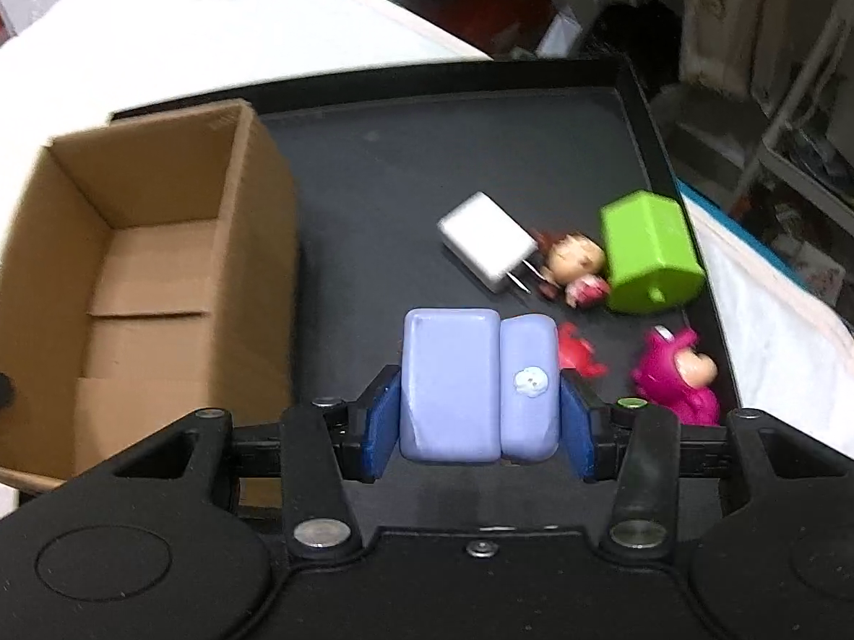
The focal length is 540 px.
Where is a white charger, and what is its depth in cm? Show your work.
Pixel: (483, 248)
Opposite edges: (454, 208), (520, 275)
Span in pixels = √((520 - 454)² + (275 - 208)²) = 94 px
Physical span ≈ 5.1 cm
Distance = focal length × physical span / span in pixels = 540 × 5.1 / 94 = 29.3 cm
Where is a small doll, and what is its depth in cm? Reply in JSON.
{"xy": [575, 267], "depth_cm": 27.3}
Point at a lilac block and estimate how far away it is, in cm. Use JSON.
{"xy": [477, 386], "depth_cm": 12.0}
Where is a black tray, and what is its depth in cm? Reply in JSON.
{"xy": [409, 132], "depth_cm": 34.9}
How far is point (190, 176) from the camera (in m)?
0.274
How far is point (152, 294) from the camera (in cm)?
27.6
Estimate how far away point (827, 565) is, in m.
0.043
